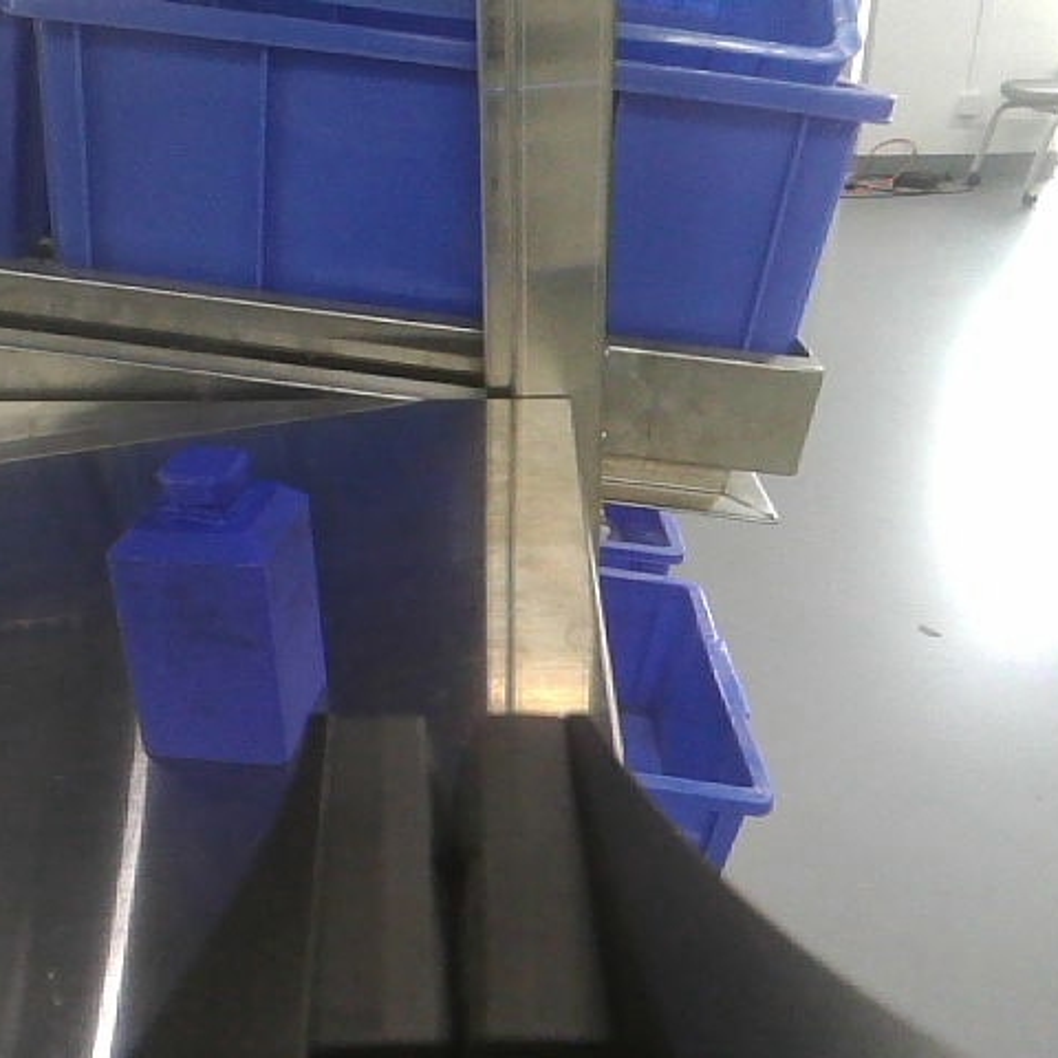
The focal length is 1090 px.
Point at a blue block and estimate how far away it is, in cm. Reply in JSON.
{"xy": [214, 571], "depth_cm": 29.6}
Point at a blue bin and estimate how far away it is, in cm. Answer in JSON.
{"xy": [688, 748], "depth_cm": 112.3}
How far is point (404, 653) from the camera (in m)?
0.372
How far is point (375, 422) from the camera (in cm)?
56.5
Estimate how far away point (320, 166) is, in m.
0.610
